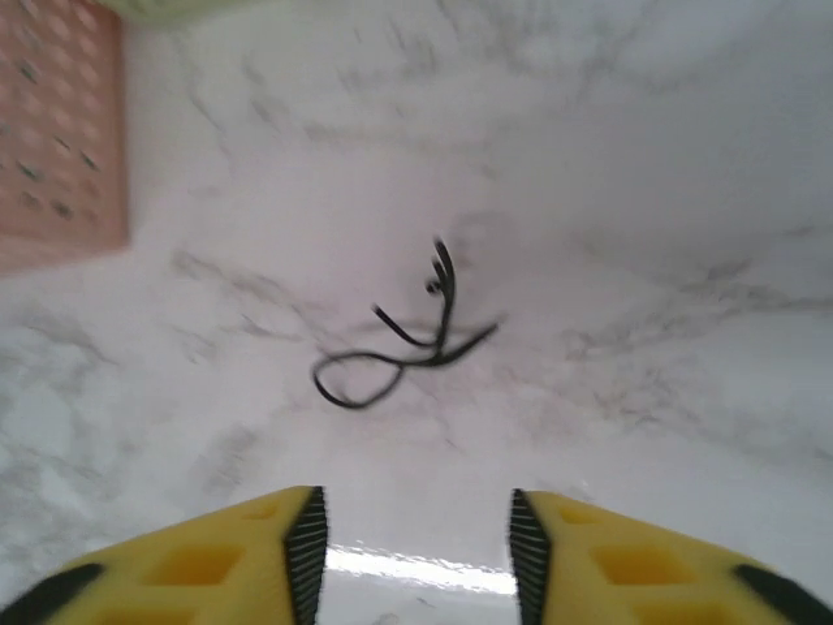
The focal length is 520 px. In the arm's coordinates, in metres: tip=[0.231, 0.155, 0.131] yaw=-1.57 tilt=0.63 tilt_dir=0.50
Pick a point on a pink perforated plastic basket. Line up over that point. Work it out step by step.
Pink perforated plastic basket: at (61, 107)
Going straight down, the gripper lands at: (518, 431)
Offset right in the image: about -0.205 m
Offset up in the image: about 0.147 m
Image right, in the arm's axes = (cos(yaw), sin(yaw)) = (cos(-1.57), sin(-1.57)) = (0.001, -1.000)
Image up, in the arm's axes = (-sin(yaw), cos(yaw)) = (1.000, 0.001)
Move = offset right * image right + offset up * image up = -0.205 * (0.001, -1.000) + 0.147 * (1.000, 0.001) = (0.147, 0.205) m
Goal = tip + move = (0.231, 0.155) + (0.147, 0.205) = (0.378, 0.360) m
Distance to move = sqrt(0.147^2 + 0.205^2) = 0.252 m
Lined up before the move (within 0.02 m)? 0.252 >= 0.02, so no
